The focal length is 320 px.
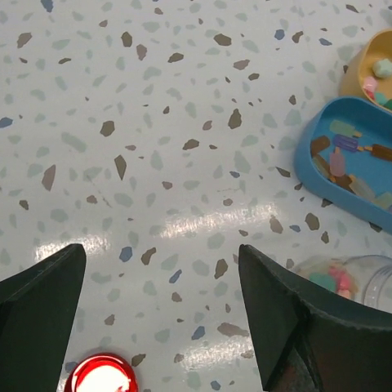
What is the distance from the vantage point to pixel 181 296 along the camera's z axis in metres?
0.311

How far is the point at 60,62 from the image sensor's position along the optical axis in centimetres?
34.9

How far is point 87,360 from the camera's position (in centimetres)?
27.6

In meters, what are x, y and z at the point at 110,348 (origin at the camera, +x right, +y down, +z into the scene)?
(-0.081, 0.143, 0.292)

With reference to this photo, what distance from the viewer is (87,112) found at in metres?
0.340

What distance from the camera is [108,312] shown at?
29.9 cm

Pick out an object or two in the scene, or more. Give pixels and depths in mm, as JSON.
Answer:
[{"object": "red lid", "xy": [100, 376], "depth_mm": 275}]

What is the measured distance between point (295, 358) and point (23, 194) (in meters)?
0.309

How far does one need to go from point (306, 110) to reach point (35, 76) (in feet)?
1.011

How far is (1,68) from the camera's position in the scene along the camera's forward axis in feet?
1.111

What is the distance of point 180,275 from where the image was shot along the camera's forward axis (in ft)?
1.034

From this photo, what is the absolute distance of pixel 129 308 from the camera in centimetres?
30.2

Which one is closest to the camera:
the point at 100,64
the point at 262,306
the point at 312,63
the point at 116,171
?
the point at 262,306

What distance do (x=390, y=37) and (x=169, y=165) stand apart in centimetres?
28.5

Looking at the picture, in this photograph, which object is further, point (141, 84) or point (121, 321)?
point (141, 84)

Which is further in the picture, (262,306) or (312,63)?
(312,63)

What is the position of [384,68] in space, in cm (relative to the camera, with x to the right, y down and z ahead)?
(21.6, -14.6, 37.5)

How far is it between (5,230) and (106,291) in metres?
0.117
